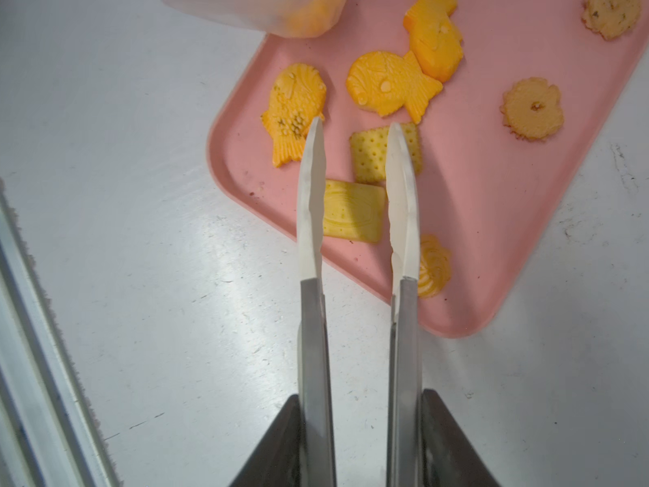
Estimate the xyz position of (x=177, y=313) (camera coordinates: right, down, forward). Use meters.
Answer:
(-0.102, 0.047, 0.197)

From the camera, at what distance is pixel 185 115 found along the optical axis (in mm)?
206

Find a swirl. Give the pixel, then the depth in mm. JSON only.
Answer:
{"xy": [435, 266], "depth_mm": 177}

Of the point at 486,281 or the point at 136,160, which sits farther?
the point at 136,160

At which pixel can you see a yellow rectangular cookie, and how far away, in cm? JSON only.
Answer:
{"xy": [352, 212], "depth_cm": 18.0}

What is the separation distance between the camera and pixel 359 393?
183 mm

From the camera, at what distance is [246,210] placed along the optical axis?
0.200m

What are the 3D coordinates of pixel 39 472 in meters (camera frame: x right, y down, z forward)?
(-0.193, 0.144, 0.194)

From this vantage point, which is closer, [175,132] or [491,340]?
[491,340]

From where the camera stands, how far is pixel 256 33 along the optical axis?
208 mm

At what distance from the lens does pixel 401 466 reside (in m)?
0.070

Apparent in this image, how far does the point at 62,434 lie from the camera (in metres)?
0.195

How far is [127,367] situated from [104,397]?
0.024 metres

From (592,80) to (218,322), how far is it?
318mm

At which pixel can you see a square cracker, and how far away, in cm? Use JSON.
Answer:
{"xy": [370, 155], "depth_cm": 18.5}

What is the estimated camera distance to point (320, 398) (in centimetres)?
7.8

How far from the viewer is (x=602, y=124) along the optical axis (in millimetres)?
184

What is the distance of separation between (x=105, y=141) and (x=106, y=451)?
0.658 feet

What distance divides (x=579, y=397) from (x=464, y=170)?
171mm
